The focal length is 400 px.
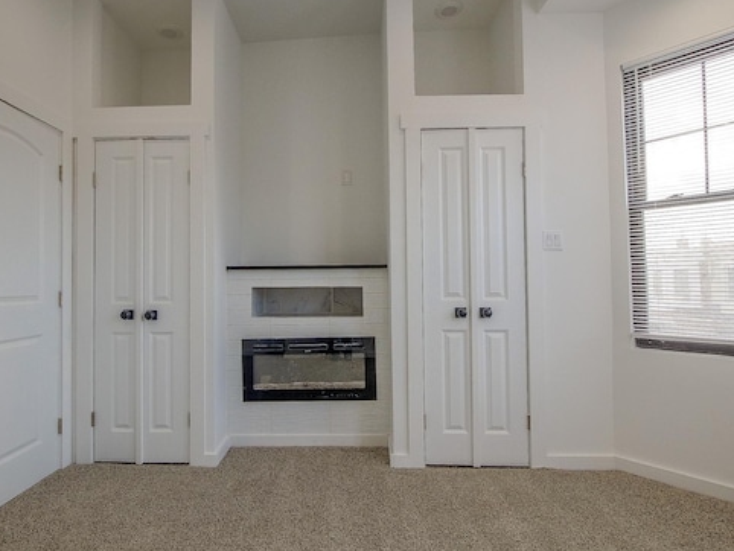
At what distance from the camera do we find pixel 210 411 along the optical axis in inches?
91.1

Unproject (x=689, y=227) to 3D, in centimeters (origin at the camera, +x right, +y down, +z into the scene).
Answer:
(165, -24, 230)

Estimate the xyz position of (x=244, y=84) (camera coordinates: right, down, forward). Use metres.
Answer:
(-1.02, -1.55, 3.20)

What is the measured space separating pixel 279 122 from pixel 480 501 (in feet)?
9.59

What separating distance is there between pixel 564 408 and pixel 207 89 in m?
2.90

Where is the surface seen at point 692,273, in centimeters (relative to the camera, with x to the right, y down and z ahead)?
(166, -1, 229)

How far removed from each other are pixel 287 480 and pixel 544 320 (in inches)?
68.5

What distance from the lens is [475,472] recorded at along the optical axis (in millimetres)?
2333

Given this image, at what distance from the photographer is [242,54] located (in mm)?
3195

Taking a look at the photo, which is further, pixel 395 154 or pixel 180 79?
pixel 180 79

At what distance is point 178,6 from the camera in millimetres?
2667

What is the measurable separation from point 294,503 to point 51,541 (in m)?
1.04

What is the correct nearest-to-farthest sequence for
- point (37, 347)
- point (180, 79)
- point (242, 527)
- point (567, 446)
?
point (242, 527), point (37, 347), point (567, 446), point (180, 79)

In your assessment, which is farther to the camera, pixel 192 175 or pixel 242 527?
pixel 192 175

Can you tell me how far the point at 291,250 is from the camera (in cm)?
316

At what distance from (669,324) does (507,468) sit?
1177 mm

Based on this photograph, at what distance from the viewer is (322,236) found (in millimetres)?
3193

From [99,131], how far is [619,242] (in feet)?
10.5

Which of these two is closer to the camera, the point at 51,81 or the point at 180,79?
the point at 51,81

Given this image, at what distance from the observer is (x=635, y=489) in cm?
221

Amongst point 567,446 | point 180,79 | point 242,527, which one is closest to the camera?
point 242,527

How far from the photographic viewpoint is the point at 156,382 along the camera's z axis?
230 cm

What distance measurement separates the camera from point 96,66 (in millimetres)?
2440
